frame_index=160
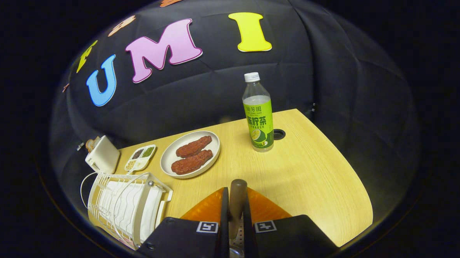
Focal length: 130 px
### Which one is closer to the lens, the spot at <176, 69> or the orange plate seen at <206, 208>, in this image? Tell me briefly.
Going with the orange plate seen at <206, 208>.

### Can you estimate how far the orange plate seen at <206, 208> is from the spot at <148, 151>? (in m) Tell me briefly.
0.469 m

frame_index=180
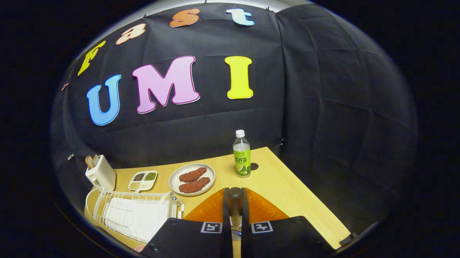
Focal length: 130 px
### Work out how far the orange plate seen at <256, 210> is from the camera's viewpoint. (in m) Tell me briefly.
The camera is 0.083 m from the orange plate seen at <256, 210>.

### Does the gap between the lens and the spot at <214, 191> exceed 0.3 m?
yes

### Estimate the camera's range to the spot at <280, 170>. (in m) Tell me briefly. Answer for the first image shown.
Depth: 0.249 m.

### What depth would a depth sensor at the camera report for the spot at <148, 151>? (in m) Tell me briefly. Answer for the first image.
It's 0.435 m away.

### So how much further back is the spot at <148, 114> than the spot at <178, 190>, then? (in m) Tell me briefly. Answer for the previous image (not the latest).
0.263 m farther.

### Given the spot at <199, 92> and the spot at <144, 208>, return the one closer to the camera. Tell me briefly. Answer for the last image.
The spot at <144, 208> sits closer.

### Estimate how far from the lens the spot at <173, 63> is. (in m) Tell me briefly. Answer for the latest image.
The depth is 0.531 m.

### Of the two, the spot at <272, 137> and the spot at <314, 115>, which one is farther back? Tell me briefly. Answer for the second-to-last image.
That would be the spot at <314, 115>.

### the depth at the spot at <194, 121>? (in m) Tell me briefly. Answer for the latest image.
Looks like 0.661 m.

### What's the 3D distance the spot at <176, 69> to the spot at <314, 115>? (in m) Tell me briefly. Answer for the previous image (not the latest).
That's roughly 0.804 m.

